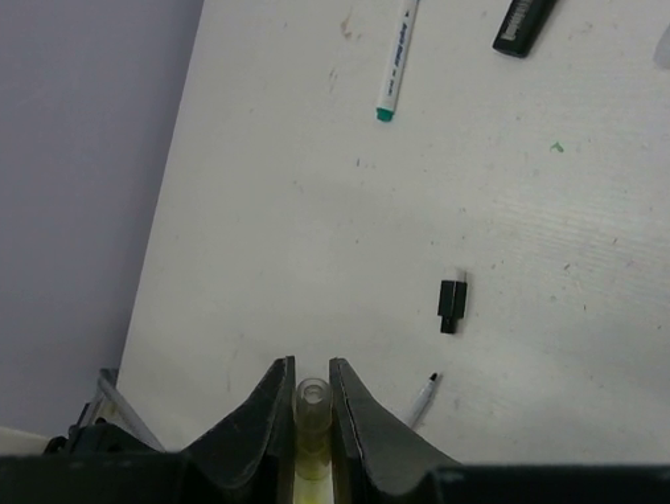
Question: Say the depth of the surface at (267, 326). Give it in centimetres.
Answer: 47.2

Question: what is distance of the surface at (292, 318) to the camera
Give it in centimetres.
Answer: 44.8

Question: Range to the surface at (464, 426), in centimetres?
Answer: 31.4

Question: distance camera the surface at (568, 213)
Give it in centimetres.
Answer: 29.1

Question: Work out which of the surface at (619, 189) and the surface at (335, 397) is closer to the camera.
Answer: surface at (335, 397)

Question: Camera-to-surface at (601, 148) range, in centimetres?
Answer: 28.4

